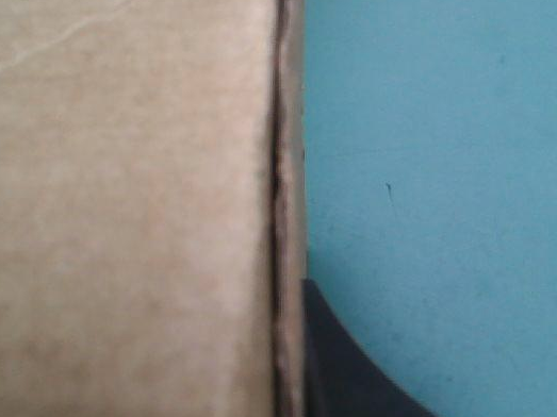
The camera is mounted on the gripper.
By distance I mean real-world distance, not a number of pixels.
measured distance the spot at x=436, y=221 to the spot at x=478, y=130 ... 2 inches
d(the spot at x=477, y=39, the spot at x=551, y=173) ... 3 inches
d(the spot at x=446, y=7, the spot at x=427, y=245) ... 5 inches
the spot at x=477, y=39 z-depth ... 10 inches
